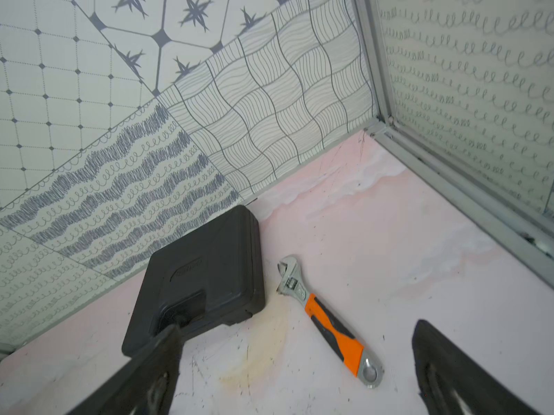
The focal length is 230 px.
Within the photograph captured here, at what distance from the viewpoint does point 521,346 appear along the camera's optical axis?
20.0cm

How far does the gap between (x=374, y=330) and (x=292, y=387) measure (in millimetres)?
118

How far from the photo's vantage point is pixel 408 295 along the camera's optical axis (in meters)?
0.273

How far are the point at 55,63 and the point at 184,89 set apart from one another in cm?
18.4

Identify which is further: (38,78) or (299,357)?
(38,78)

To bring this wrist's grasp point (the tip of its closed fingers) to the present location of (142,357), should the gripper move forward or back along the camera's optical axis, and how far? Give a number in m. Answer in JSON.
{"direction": "back", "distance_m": 0.017}

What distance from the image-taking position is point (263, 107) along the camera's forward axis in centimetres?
48.1

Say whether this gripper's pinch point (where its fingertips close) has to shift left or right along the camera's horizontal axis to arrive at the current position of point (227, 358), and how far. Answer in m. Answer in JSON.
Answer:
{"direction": "left", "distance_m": 0.079}

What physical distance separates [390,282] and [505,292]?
0.371ft

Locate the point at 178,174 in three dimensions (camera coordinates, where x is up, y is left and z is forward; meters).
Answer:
(0.068, 0.213, 0.528)

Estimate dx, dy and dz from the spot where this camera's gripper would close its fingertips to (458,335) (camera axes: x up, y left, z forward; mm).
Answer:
(-74, -180, 132)

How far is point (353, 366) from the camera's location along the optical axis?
0.825ft

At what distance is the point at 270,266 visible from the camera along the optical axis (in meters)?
0.410

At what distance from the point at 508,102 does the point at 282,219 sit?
0.367m

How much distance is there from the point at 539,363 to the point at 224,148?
533 millimetres

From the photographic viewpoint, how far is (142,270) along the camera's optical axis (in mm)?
643

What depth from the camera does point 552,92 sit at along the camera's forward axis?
20.5 cm

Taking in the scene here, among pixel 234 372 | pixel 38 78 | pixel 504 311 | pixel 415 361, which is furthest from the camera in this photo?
pixel 38 78

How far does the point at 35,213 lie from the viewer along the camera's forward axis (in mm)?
520

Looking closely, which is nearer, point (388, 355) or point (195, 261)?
point (388, 355)

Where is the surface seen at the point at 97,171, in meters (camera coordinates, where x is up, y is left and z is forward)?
(0.068, 0.355, 0.491)

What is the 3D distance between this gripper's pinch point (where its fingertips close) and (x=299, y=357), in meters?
0.240

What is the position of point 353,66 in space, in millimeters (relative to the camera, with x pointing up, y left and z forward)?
(273, -160, 468)

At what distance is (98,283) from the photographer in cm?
66.4

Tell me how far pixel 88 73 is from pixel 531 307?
0.656 m

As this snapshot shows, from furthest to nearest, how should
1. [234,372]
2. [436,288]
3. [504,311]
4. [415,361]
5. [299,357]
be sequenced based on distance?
1. [234,372]
2. [299,357]
3. [436,288]
4. [504,311]
5. [415,361]

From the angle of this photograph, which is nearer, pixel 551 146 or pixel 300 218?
pixel 551 146
